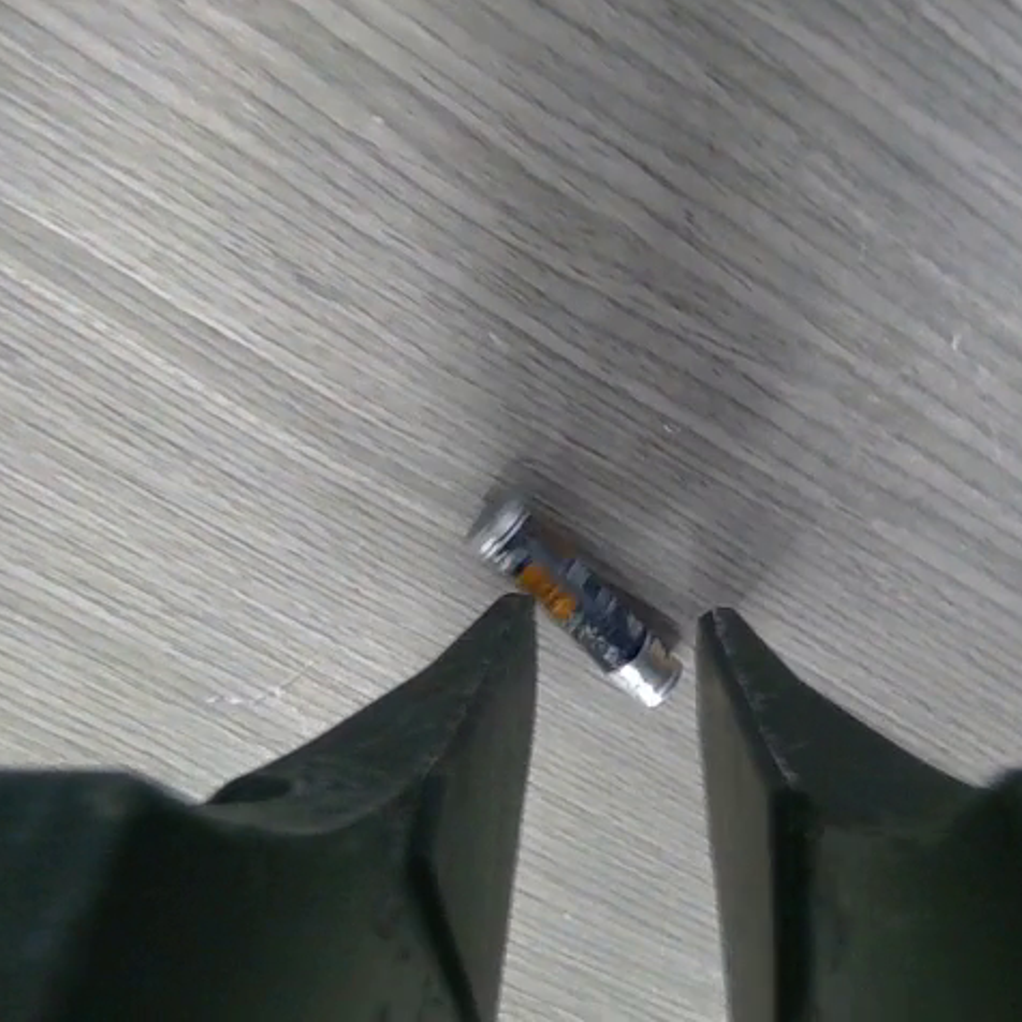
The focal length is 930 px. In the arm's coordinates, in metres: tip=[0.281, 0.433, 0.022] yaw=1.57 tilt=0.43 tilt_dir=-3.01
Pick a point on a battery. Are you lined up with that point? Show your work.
Battery: at (529, 550)
Spot straight below the gripper: (613, 614)
Error right in the picture ≈ -0.014 m
Error up in the picture ≈ 0.010 m
Picture right, in the arm's axes = (cos(yaw), sin(yaw)) = (cos(1.57), sin(1.57)) = (0.001, 1.000)
Picture up, in the arm's axes = (-sin(yaw), cos(yaw)) = (-1.000, 0.001)
Move = error right × picture right + error up × picture up = -0.014 × (0.001, 1.000) + 0.010 × (-1.000, 0.001) = (-0.010, -0.014) m
New position = tip + move = (0.281, 0.433) + (-0.010, -0.014) = (0.271, 0.419) m
Distance to move = √((-0.010)² + (-0.014)²) = 0.017 m
Lined up (within 0.02 m)? 0.017 < 0.02, so yes
